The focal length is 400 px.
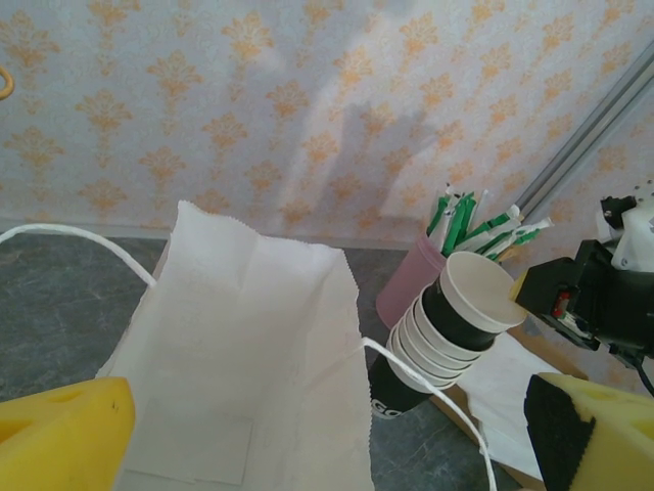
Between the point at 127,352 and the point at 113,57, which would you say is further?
the point at 113,57

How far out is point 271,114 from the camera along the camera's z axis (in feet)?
1.762

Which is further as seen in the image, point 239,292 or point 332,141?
point 332,141

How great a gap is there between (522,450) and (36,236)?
25.18 inches

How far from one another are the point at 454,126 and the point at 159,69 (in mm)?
443

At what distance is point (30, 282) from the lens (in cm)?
45.8

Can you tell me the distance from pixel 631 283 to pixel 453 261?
0.451ft

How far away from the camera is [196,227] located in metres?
0.245

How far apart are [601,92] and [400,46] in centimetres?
40.9

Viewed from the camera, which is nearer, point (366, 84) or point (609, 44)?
point (366, 84)

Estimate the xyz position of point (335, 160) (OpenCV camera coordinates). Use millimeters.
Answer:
(21, -134, 624)

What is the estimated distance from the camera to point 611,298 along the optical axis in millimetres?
291

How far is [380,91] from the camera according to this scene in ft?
1.843

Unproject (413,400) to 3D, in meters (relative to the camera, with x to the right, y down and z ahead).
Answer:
(0.103, 0.174, 0.453)

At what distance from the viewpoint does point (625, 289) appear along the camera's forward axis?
0.284 meters

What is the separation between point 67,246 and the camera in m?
0.511

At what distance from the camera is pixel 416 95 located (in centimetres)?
58.3
